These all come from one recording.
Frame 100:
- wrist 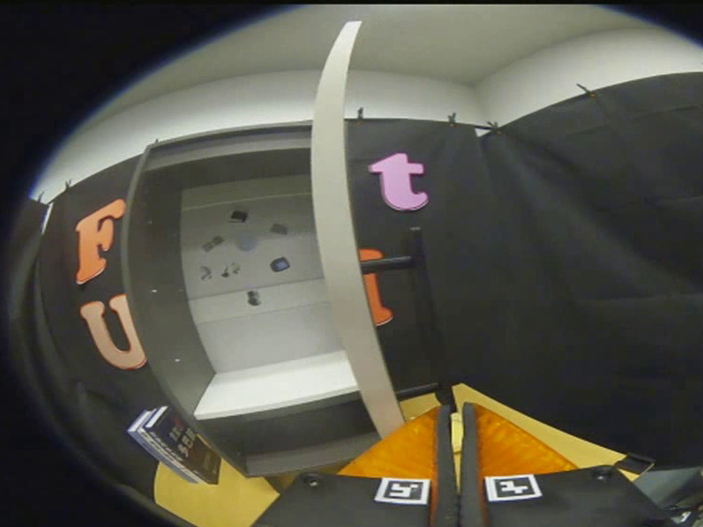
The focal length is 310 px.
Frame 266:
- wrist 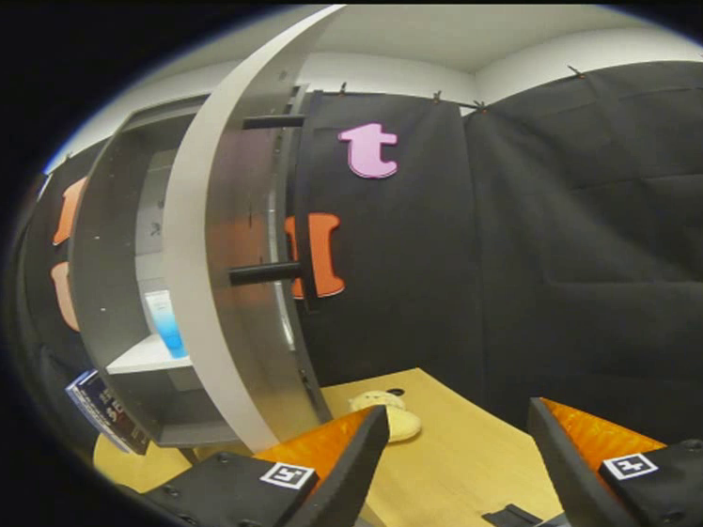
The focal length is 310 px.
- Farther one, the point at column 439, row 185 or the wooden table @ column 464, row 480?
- The point at column 439, row 185.
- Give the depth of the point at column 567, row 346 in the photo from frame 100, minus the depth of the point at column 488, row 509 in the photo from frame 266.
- 60.3 centimetres.
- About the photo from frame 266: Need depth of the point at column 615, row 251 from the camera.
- Around 64.8 centimetres.
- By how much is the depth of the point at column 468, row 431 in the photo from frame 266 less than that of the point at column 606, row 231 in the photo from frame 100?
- 22.0 centimetres.
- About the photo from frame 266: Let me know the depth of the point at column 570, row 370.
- Around 75.0 centimetres.
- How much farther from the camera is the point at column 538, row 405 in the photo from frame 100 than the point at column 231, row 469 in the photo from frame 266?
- 92.0 centimetres.
